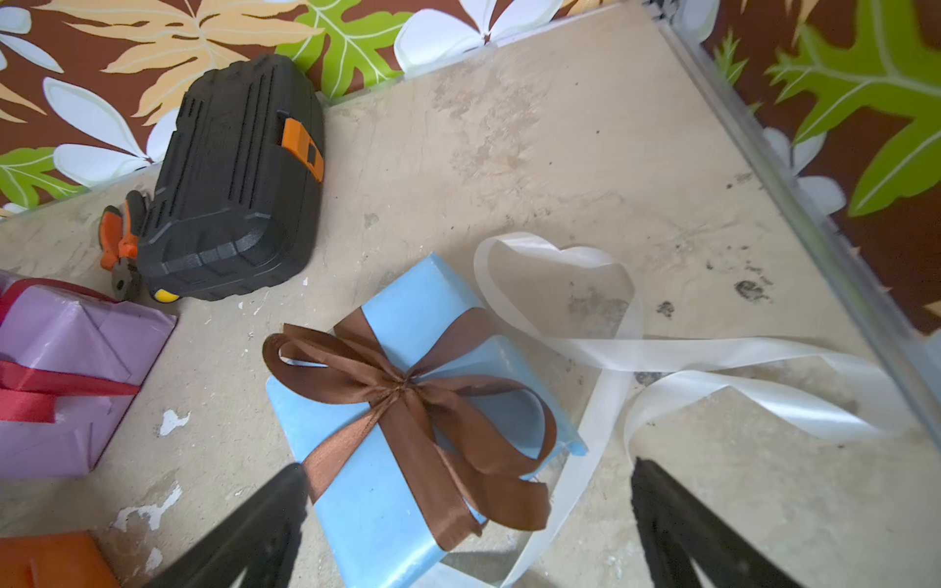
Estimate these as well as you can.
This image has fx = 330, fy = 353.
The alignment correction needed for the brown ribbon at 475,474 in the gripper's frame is 0.3 centimeters to the right and 5.8 centimeters down.
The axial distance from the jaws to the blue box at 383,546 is 2.9 centimeters.
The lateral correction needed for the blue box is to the left.
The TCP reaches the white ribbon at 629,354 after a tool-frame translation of 11.6 centimeters to the right, 5.8 centimeters down and 13.7 centimeters forward.
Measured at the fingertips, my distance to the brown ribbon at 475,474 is 7.4 centimeters.
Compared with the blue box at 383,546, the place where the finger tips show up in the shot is higher.
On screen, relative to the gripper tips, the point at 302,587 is lower.
